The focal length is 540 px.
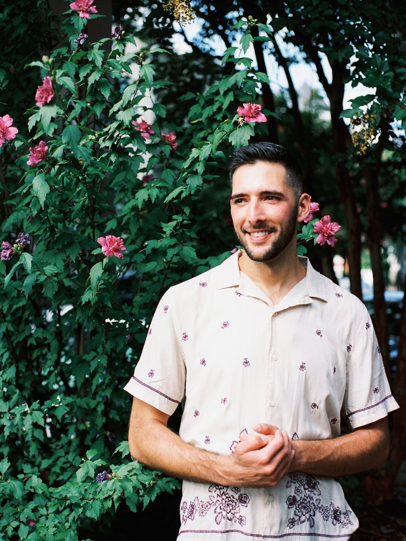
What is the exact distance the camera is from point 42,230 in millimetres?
2525

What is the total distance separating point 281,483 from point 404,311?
9.10ft

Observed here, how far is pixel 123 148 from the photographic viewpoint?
2588 millimetres

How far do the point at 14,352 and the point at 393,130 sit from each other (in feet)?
9.15

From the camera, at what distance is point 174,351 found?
1830 mm

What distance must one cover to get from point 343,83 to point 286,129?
10.7 feet

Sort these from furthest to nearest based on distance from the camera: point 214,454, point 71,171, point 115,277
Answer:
point 115,277 → point 71,171 → point 214,454

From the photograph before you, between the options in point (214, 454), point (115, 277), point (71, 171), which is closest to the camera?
point (214, 454)

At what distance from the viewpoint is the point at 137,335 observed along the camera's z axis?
265 cm

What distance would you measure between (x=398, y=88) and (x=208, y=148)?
1.23 meters

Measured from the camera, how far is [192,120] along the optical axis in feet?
11.0

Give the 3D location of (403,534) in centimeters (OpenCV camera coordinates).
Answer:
(148, 194, 397)

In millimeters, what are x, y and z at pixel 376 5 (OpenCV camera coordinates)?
(1120, -1718, 3502)

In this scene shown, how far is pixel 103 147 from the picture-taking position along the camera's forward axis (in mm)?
2430

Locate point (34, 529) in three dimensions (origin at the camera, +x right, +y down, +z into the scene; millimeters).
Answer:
(-770, 1181, 2467)

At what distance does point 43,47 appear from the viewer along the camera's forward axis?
10.5 ft

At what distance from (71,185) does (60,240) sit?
25 cm

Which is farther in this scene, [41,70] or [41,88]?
[41,70]

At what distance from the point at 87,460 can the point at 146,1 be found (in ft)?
10.2

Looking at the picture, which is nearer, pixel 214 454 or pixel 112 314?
pixel 214 454

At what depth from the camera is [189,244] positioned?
2.84m

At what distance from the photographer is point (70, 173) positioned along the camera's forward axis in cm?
236

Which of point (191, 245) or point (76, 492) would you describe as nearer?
point (76, 492)
